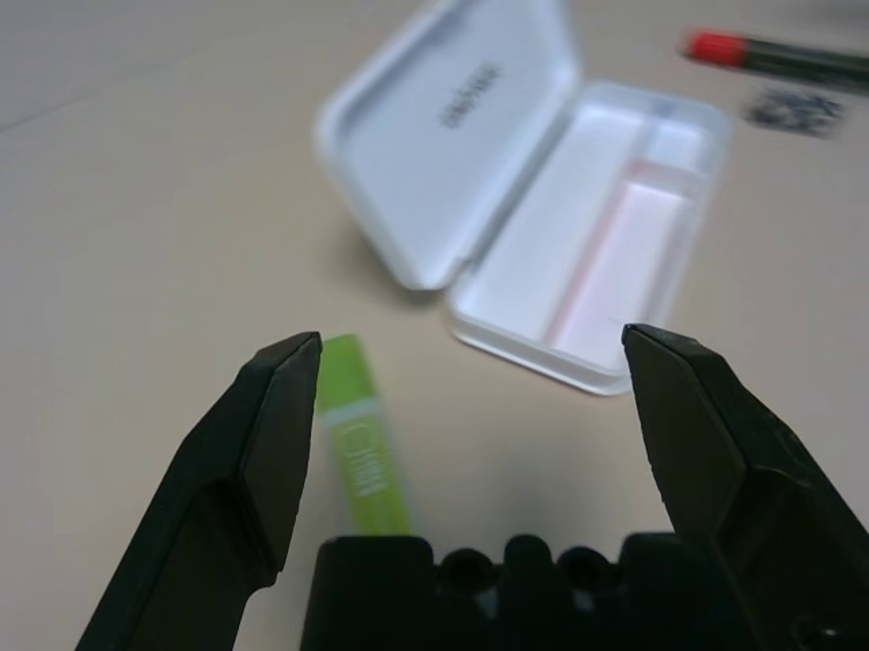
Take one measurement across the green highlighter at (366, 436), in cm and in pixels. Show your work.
Actual span ~ 2.2 cm
Edges: (333, 446), (388, 431)
Span in pixels = sqrt((388 - 333)**2 + (446 - 431)**2) = 57 px
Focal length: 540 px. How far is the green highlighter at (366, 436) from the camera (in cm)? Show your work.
Distance = focal length * actual span / span in pixels = 540 * 2.2 / 57 = 20.8 cm
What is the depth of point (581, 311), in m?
0.240
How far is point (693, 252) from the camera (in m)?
0.259
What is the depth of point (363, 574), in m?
0.061
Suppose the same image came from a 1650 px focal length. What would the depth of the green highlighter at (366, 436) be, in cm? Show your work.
Distance = focal length * actual span / span in pixels = 1650 * 2.2 / 57 = 63.7 cm
